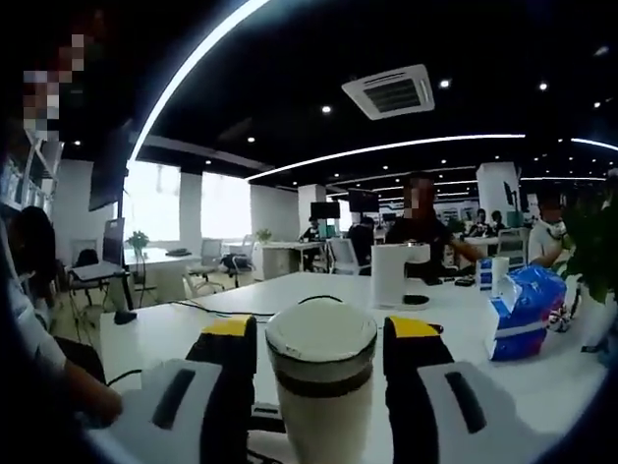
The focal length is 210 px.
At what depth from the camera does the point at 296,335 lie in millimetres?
87

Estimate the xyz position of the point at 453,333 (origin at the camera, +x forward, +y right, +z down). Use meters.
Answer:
(0.376, 0.354, 0.258)

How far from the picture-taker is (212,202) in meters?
5.116

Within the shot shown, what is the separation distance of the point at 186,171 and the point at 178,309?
505.5cm

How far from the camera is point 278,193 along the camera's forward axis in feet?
20.412

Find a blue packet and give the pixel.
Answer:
[517, 306]

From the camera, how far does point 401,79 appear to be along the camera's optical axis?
169.4 cm

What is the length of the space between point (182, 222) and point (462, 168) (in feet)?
24.848

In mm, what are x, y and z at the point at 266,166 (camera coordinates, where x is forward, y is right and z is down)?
(5562, -1199, -1834)

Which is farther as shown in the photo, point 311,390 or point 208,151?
point 208,151

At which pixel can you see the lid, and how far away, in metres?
(320,340), 0.084 metres

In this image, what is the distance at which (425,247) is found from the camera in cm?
58.8

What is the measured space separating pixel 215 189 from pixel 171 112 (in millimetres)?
2843

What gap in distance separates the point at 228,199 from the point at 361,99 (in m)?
4.515

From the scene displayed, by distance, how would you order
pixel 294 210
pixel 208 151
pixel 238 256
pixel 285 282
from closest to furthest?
pixel 285 282
pixel 238 256
pixel 208 151
pixel 294 210

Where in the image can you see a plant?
(595, 232)

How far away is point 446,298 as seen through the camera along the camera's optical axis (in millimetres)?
620

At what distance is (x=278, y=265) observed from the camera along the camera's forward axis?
13.726 feet

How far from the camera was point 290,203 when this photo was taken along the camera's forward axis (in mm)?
6296

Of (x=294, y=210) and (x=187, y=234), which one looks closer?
(x=187, y=234)
